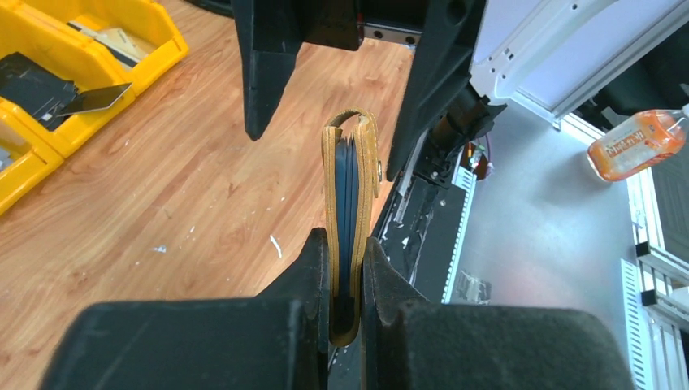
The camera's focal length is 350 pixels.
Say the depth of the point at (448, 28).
About 146 mm.
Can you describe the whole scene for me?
A black gripper holds a tan item with dark layers inside, seen edge-on, above a wood-grain surface. Yellow bins with dark flat items sit at the upper left, and more black machinery reaches in from the top. On the right are a grey surface, metal framing and a bottle with an orange label or contents.
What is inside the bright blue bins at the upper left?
The bins are yellow, with dark flat items inside.
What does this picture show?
A black robotic gripper pinches a thin tan item with dark layers in a workspace with a wood-grain surface.
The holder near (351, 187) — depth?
It's 112 mm away.
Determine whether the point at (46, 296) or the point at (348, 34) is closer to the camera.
The point at (348, 34) is closer.
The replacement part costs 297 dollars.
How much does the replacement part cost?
297 dollars
